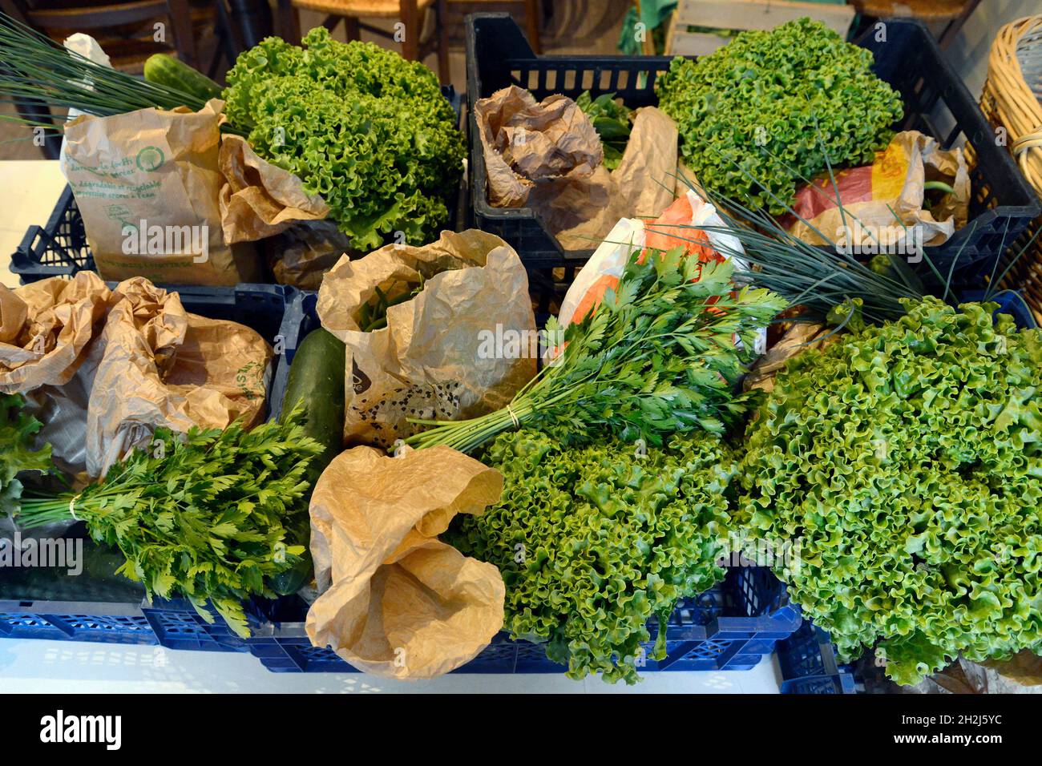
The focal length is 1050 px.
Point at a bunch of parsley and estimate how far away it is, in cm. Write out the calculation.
Pixel: (200, 512)
Opposite edges: (23, 524), (308, 493)
Apparent span = sqrt((308 - 23)^2 + (524 - 493)^2) = 287 px
Physical span ≈ 23.6 cm
Depth = focal length * physical span / apparent span = 1050 * 23.6 / 287 = 86.3 cm
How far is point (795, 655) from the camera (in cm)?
99.0
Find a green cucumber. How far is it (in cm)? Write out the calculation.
Pixel: (319, 426)
Opposite edges: (296, 591), (325, 330)
Apparent span = sqrt((325 - 296)^2 + (591 - 330)^2) = 263 px
Physical span ≈ 24.2 cm
Depth = focal length * physical span / apparent span = 1050 * 24.2 / 263 = 96.6 cm
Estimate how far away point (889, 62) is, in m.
1.21
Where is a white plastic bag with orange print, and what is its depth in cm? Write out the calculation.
Pixel: (656, 239)
Opposite edges: (562, 301), (722, 220)
Apparent span = sqrt((722 - 562)^2 + (301 - 220)^2) = 179 px
Physical span ≈ 16.7 cm
Depth = focal length * physical span / apparent span = 1050 * 16.7 / 179 = 98.0 cm
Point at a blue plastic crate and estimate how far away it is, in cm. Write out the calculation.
Pixel: (688, 634)
Opposite edges: (260, 659), (797, 621)
Apparent span = sqrt((797 - 260)^2 + (659 - 621)^2) = 538 px
Physical span ≈ 48.8 cm
Depth = focal length * physical span / apparent span = 1050 * 48.8 / 538 = 95.2 cm
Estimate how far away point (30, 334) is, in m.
0.93
